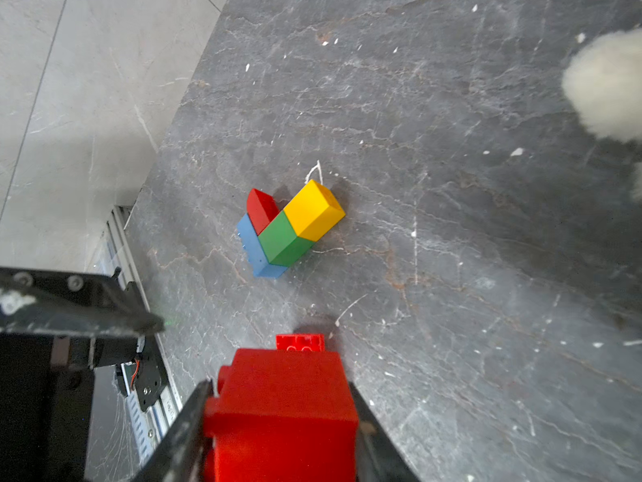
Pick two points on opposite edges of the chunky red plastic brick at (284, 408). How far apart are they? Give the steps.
True span ≈ 4.5 cm
Edge pixels: (204, 408), (356, 408)
Span in pixels = 356 - 204 = 152 px
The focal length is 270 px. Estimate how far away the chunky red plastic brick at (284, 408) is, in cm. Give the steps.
Distance from the camera = focal length × true span / span in pixels = 270 × 4.5 / 152 = 8.0 cm
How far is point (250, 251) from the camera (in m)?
0.28
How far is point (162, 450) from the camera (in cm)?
6.1
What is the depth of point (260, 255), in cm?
26.7
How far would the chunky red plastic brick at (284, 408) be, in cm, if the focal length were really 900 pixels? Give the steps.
Distance from the camera = focal length × true span / span in pixels = 900 × 4.5 / 152 = 26.6 cm
